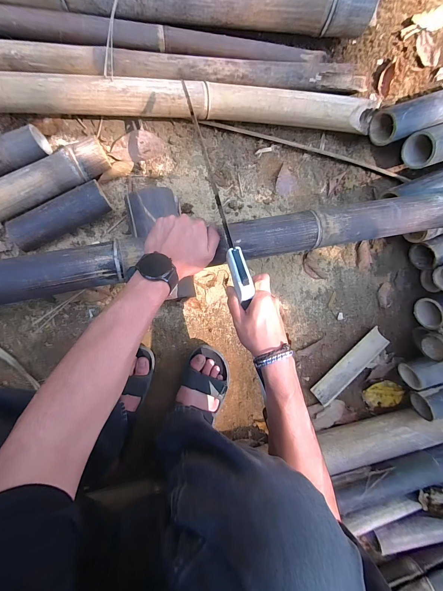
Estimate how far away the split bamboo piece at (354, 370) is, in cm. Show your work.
Endpoints: (316, 399), (382, 335)
Actual size ≈ 23.2 cm
Size in the image = √((382 - 316)² + (399 - 335)²) = 92 px
Focal length ≈ 260 px
Distance = focal length · actual size / size in the image = 260 · 23.2 / 92 = 65.6 cm
